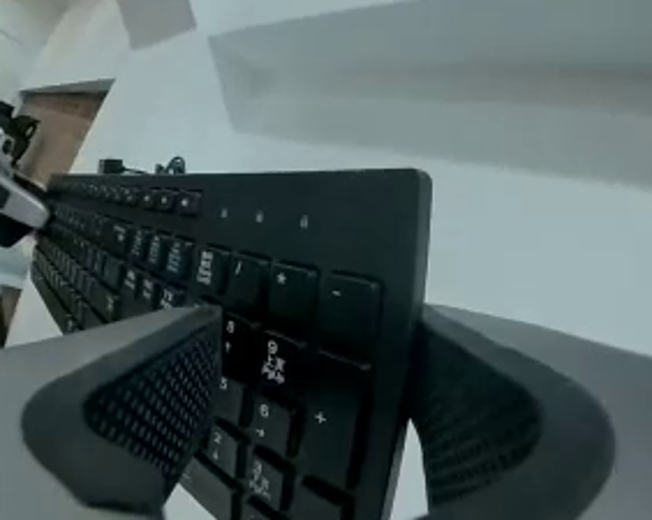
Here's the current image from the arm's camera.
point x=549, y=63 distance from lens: 0.372 metres
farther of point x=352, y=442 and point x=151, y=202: Point x=151, y=202
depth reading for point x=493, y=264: 0.412 metres
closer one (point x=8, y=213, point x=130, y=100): Point x=8, y=213
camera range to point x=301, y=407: 0.113 metres
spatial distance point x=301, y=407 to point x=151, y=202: 0.104 metres
